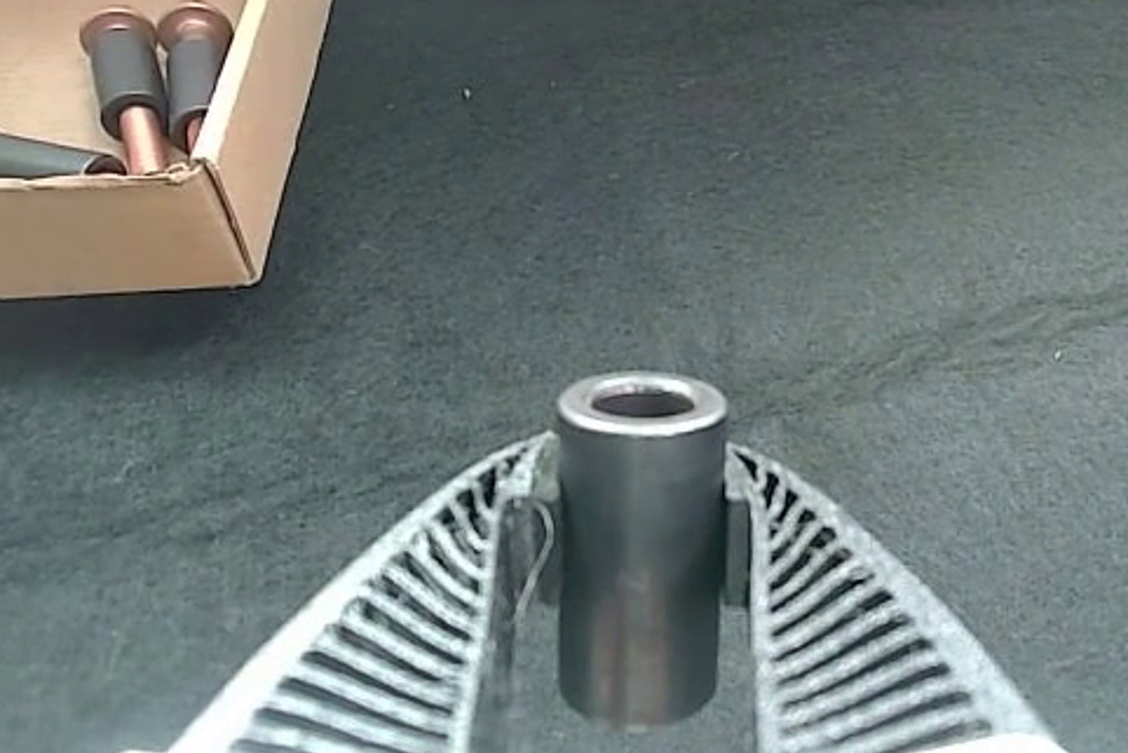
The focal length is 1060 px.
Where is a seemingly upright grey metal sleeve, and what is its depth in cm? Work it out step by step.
Location: (641, 564)
Endpoints: (641, 374), (641, 726)
Apparent size = 726 - 374 = 352 px
True size ≈ 4.0 cm
Depth = focal length · true size / apparent size = 1060 · 4.0 / 352 = 12.0 cm
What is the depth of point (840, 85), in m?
0.322
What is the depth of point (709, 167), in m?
0.299
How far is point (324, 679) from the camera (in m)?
0.089
